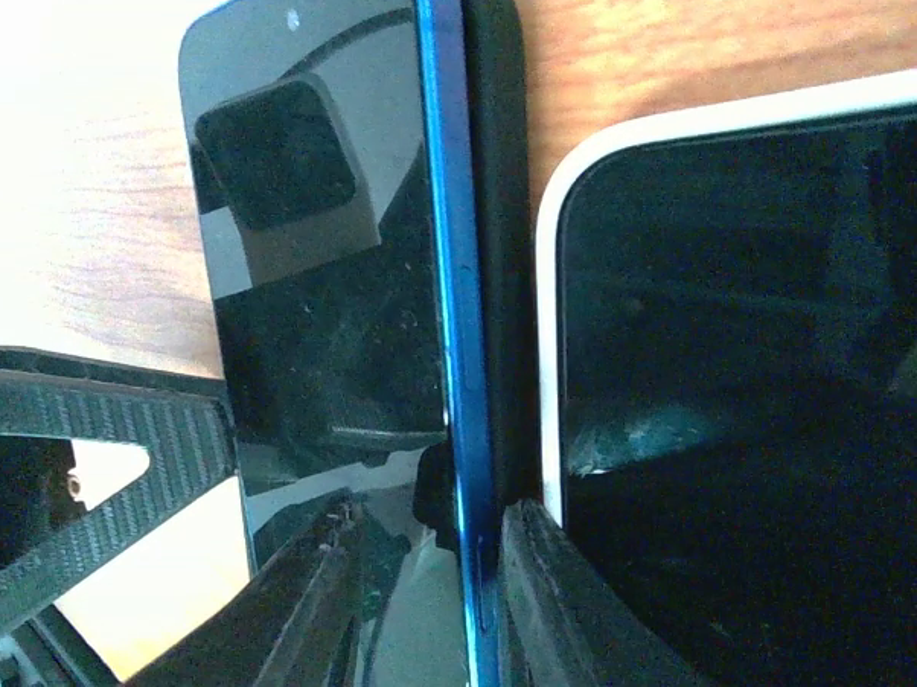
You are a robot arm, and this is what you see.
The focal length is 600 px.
Relative to my fingers, the phone at x=363, y=218 is on my left.
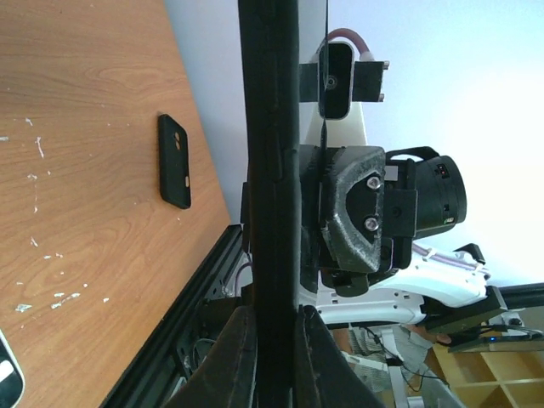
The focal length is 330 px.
Relative to my fingers, the phone at x=14, y=373 is on my left.
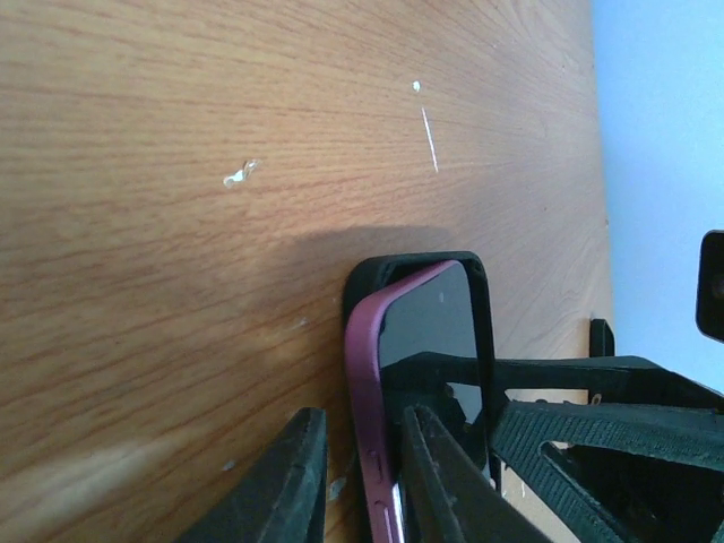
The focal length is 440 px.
Relative to my fingers, the purple-edged phone at x=421, y=313 is on my right.
